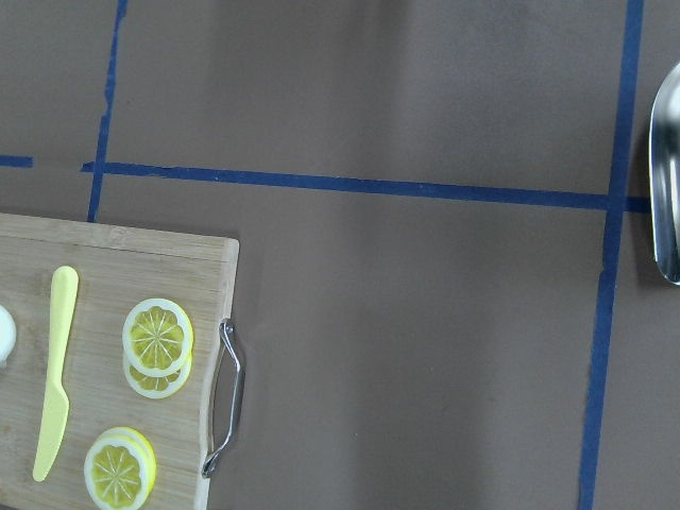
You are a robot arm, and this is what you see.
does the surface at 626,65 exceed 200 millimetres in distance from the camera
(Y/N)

Y

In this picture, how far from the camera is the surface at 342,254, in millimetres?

362

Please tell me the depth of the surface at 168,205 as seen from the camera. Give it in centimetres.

40.1

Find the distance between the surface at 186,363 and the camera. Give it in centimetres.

36.6

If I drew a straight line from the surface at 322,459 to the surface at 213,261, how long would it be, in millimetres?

166

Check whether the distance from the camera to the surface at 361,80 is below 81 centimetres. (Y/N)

Y

